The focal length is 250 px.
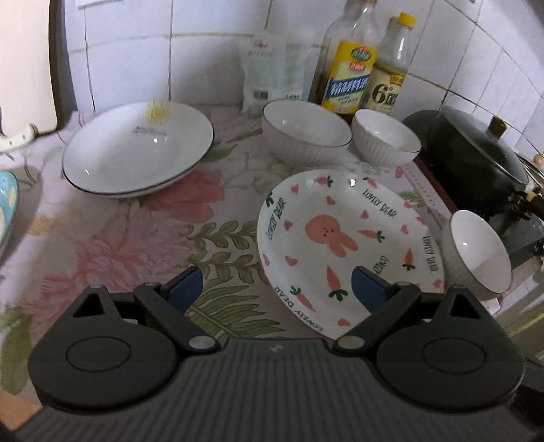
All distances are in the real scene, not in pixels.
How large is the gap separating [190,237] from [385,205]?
236 mm

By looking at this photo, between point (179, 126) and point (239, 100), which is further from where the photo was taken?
point (239, 100)

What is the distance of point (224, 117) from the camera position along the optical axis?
0.41 metres

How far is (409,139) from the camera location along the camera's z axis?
0.40 metres

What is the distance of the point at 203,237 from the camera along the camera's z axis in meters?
0.26

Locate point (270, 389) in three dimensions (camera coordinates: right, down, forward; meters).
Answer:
(-0.001, 0.038, 0.045)

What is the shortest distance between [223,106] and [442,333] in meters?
0.46

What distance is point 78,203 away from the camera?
24.6 cm

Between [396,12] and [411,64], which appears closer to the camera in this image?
[396,12]

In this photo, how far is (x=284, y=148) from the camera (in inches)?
12.18

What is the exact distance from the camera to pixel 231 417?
37 mm

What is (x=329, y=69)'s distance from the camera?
0.37 meters

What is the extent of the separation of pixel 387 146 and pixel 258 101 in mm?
213

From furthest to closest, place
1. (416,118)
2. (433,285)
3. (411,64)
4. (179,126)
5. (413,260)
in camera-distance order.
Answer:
(416,118)
(411,64)
(179,126)
(413,260)
(433,285)

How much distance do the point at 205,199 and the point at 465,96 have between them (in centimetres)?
68.4

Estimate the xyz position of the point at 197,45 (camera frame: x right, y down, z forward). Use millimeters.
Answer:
(-126, -265, 332)

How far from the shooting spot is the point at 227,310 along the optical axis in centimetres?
22.2

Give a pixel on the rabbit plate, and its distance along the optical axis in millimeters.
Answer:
[343, 238], 295 millimeters
